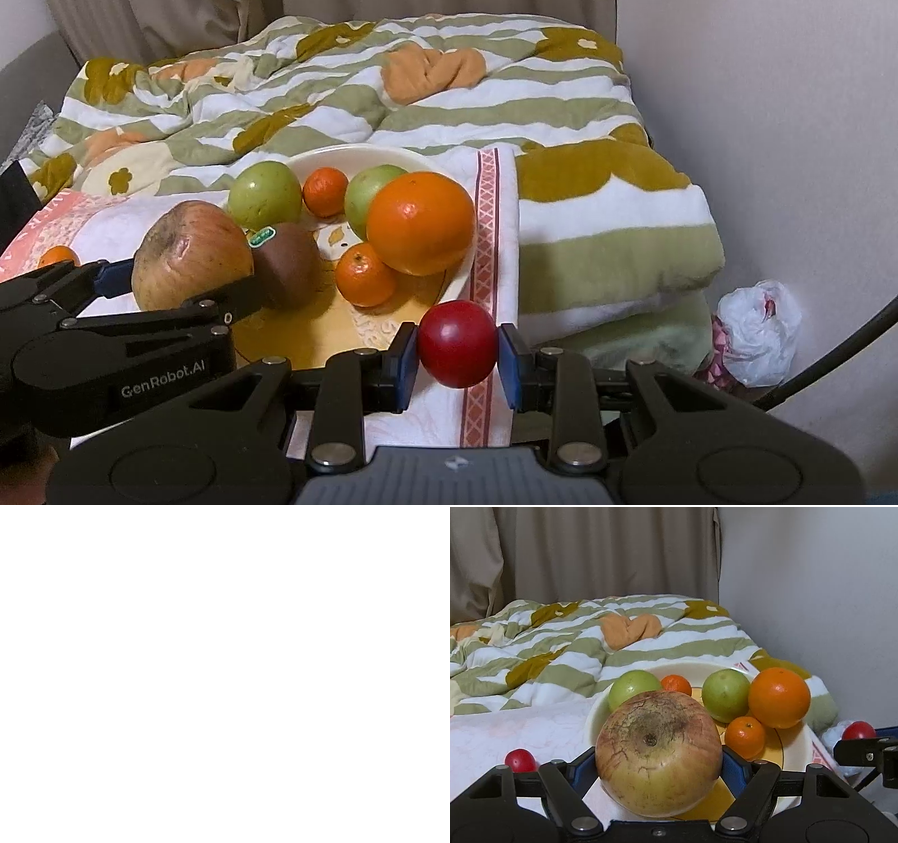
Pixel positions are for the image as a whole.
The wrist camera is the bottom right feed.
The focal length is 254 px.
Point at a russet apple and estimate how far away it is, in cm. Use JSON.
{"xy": [658, 754], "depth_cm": 11.3}
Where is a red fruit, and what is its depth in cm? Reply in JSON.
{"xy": [520, 760], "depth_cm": 19.2}
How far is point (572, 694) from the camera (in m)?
0.56
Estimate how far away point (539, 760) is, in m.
0.22
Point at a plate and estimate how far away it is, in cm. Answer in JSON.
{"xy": [793, 748], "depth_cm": 20.6}
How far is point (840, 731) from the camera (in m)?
0.57
